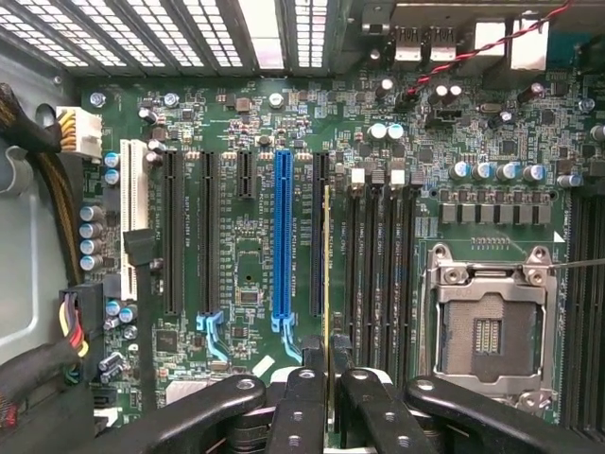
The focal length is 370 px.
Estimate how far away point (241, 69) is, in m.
0.20
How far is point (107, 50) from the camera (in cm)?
17.6
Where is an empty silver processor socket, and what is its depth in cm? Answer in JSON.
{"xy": [487, 323], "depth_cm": 20.9}
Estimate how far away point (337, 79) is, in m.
0.21
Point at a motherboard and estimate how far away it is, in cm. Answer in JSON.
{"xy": [236, 274], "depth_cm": 21.2}
